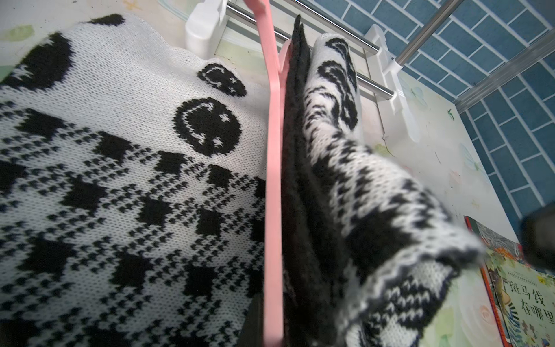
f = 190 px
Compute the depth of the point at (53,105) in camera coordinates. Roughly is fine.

About 14 cm.

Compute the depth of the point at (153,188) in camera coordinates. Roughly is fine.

About 14 cm.

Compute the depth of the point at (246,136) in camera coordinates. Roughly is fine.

About 19 cm.

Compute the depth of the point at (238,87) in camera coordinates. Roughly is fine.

About 22 cm.

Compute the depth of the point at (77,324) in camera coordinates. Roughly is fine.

About 10 cm.

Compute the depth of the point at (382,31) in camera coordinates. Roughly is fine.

About 49 cm.

